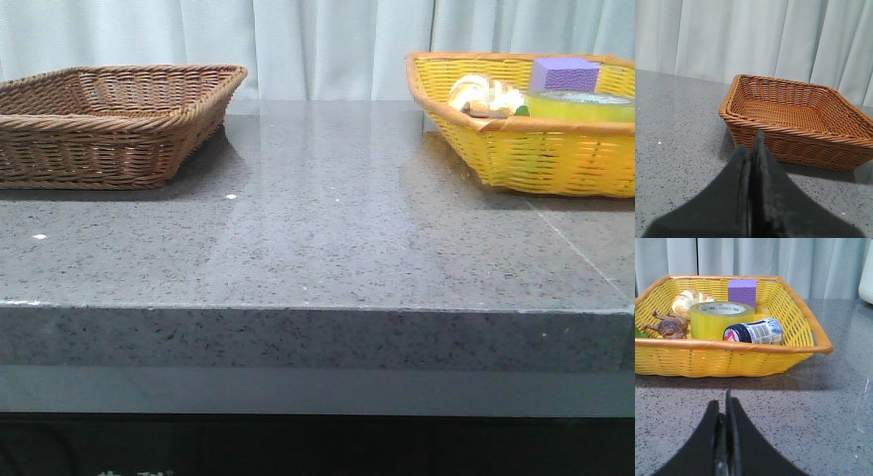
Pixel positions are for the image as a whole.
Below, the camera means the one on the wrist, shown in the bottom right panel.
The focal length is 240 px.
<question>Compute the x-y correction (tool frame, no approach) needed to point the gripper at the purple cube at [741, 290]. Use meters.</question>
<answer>right by 0.039, up by 0.010</answer>
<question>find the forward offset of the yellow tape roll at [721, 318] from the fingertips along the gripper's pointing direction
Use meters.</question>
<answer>0.267</answer>
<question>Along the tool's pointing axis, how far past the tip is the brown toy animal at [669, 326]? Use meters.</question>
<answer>0.282</answer>
